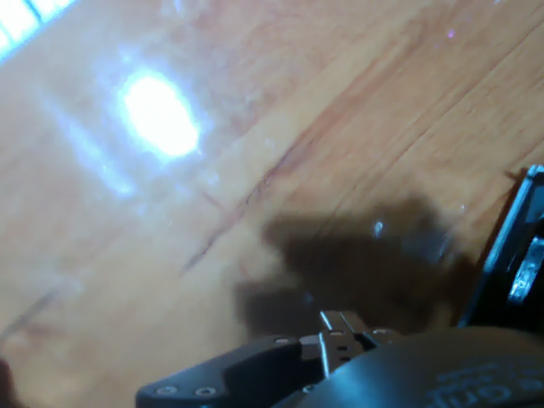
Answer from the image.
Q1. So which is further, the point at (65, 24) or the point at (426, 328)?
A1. The point at (426, 328).

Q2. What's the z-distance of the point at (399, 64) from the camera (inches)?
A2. Approximately 17.8 inches.

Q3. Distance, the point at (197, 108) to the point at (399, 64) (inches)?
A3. Approximately 7.0 inches.

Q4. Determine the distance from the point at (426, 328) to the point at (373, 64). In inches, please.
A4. Approximately 9.5 inches.

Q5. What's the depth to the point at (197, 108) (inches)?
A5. Approximately 17.0 inches.

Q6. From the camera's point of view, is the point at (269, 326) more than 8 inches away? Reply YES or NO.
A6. YES.

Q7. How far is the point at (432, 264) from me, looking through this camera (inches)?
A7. Approximately 18.5 inches.

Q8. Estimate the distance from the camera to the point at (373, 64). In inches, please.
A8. Approximately 17.6 inches.

